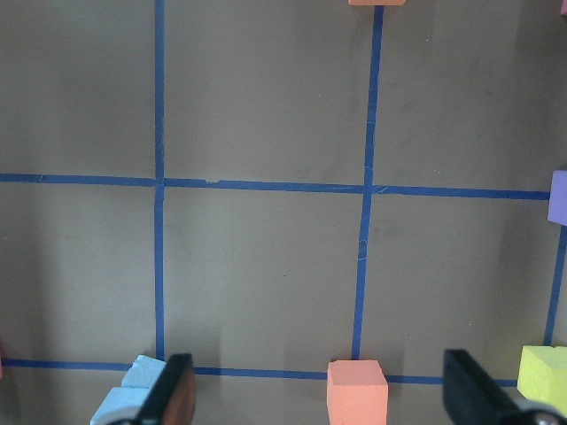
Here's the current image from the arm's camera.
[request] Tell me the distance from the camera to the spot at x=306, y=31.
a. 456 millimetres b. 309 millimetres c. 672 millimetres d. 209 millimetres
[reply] a
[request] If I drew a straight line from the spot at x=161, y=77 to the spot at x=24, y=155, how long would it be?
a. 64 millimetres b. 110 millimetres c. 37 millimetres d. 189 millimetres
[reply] d
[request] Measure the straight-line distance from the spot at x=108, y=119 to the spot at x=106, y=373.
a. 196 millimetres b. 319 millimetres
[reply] b
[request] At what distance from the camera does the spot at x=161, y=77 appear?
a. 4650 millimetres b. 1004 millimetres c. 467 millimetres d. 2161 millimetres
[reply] c
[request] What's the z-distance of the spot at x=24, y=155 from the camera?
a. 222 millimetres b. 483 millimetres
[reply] b
